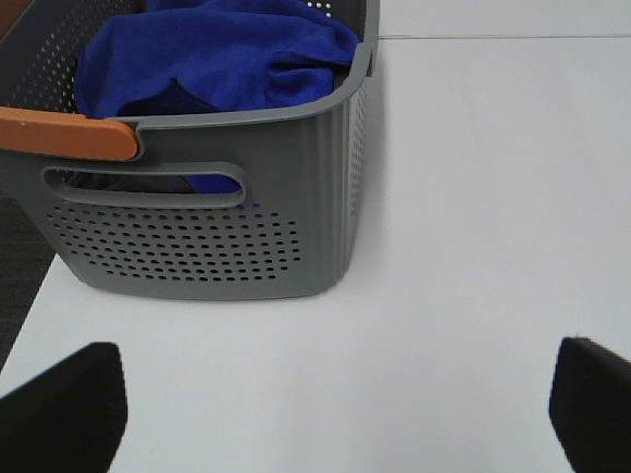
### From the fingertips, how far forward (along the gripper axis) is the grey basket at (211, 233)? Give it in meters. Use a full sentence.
The remaining forward travel before the fingers are even with the grey basket at (211, 233) is 0.23 m.

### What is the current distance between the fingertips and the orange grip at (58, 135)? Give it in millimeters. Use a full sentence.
Right now, the orange grip at (58, 135) is 233 mm from the gripper tips.

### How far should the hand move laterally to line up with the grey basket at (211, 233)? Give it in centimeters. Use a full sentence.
The off-center distance of the grey basket at (211, 233) from the gripper centerline is 8 cm left.

